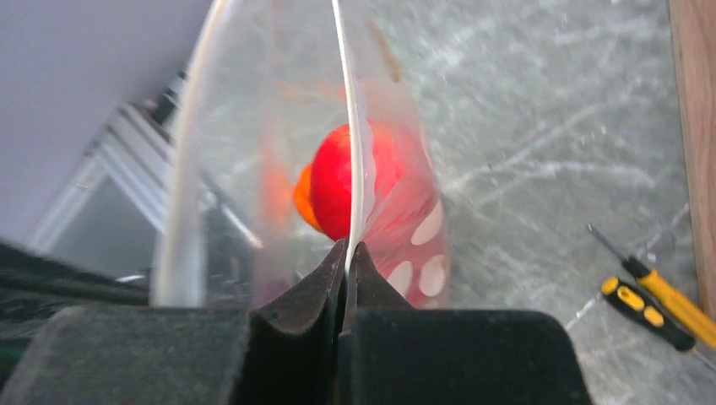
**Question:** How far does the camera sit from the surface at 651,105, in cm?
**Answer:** 34.6 centimeters

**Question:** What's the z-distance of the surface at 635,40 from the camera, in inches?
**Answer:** 13.9 inches

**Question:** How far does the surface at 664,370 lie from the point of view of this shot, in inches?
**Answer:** 13.0 inches

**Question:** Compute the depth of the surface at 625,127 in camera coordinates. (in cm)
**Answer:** 35.1 centimeters

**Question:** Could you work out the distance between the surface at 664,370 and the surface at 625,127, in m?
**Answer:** 0.227 meters

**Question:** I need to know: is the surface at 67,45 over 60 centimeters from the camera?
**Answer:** no

